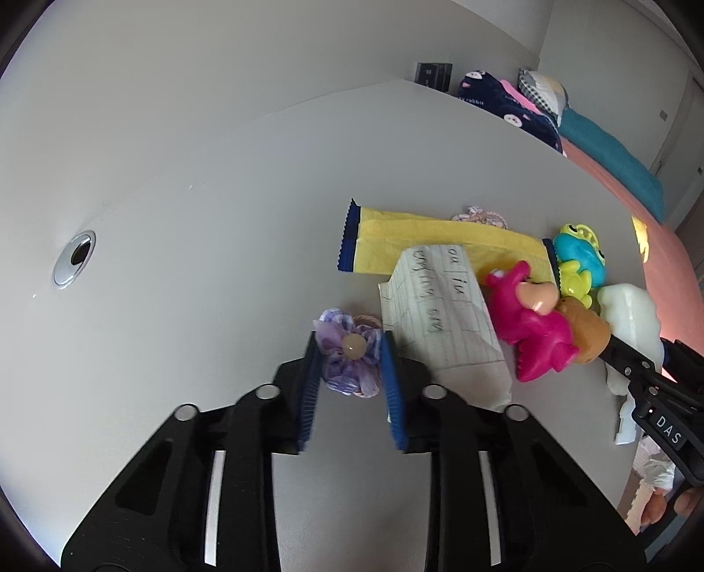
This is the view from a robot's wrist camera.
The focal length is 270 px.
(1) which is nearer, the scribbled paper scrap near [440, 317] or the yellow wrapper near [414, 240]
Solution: scribbled paper scrap
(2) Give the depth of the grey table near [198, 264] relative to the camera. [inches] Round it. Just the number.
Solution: 6
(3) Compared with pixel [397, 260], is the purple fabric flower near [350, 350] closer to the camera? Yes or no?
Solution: yes
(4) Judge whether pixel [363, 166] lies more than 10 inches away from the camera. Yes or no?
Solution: no
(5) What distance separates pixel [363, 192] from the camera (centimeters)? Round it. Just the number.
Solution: 20
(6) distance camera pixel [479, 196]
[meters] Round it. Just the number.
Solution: 0.21
